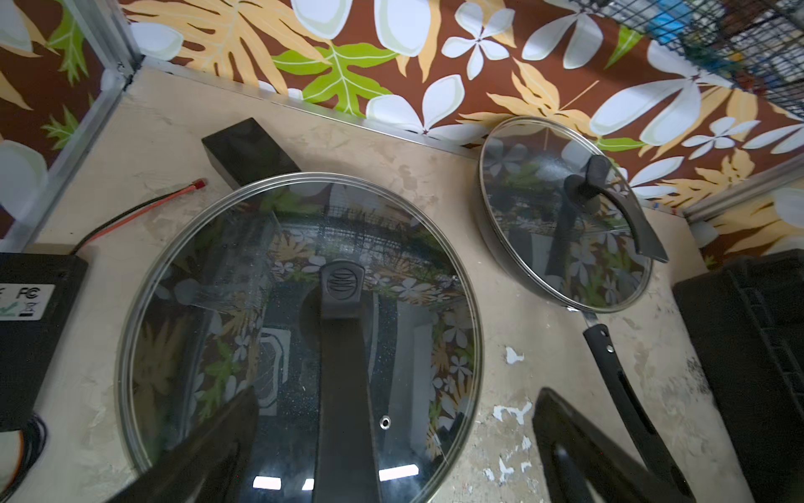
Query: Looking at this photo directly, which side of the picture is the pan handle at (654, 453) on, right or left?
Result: right
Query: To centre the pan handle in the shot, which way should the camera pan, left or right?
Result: right
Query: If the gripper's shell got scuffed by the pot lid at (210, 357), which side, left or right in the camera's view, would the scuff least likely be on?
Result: right
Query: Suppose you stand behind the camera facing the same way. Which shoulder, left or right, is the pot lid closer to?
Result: left
